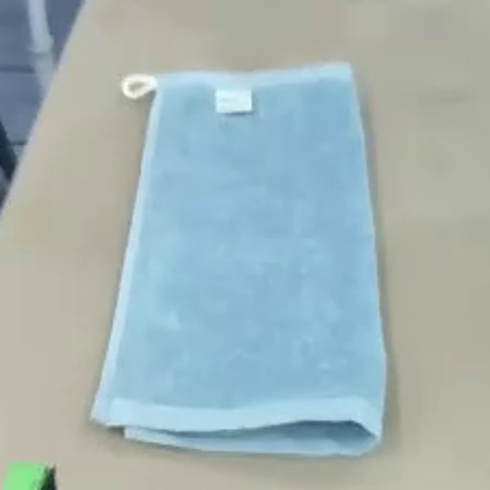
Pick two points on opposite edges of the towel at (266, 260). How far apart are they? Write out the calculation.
Real size ~ 17.8 cm
Edge pixels: (124, 260), (376, 260)
Size in pixels = 376 - 124 = 252 px
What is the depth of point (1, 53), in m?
2.134
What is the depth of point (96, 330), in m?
0.510
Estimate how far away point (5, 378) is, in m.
0.481
